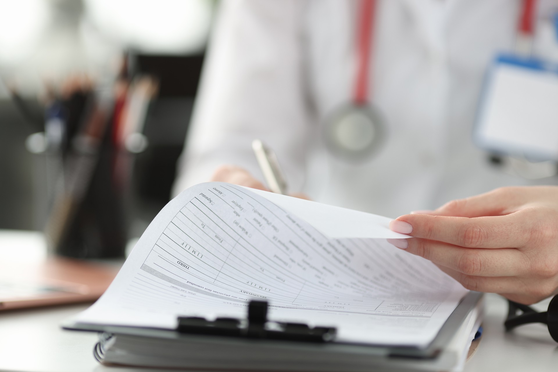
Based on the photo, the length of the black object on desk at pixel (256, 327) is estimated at 8.5 cm.
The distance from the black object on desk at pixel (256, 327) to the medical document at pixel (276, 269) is 10.8 cm.
